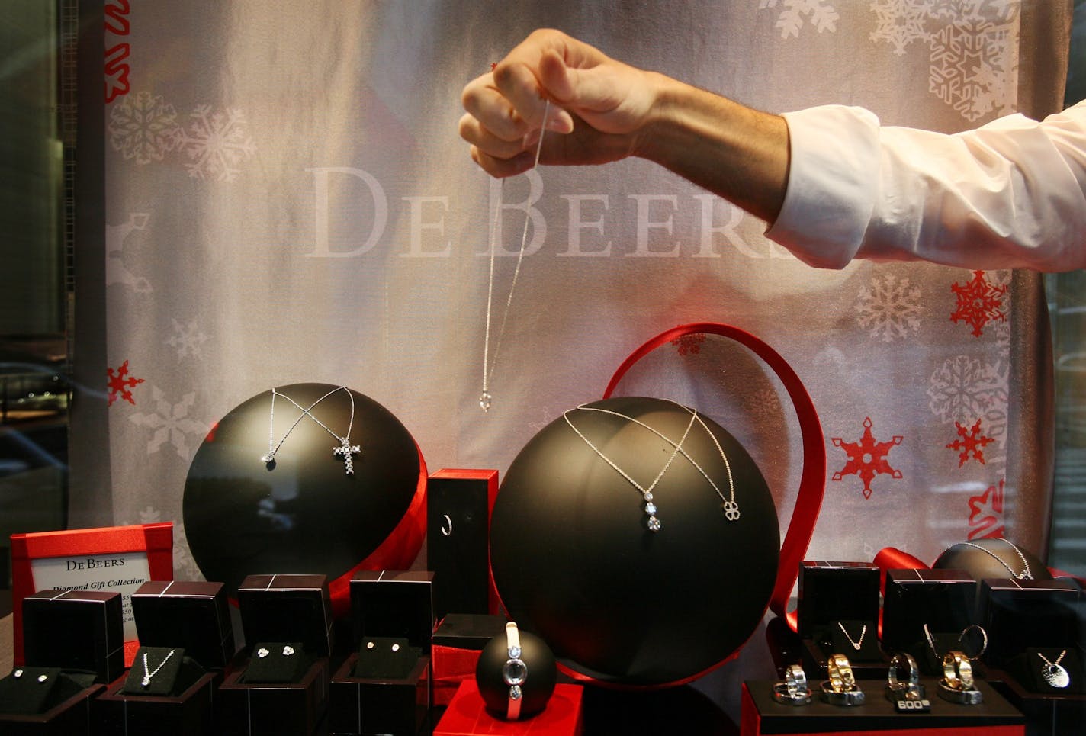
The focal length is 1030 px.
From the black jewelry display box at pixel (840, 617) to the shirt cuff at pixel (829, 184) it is 31 cm.
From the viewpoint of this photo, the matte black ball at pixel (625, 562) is 64 cm away.
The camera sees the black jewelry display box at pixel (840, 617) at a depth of 75 cm.
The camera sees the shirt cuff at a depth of 72 cm.
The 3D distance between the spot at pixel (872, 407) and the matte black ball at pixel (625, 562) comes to 37 cm.
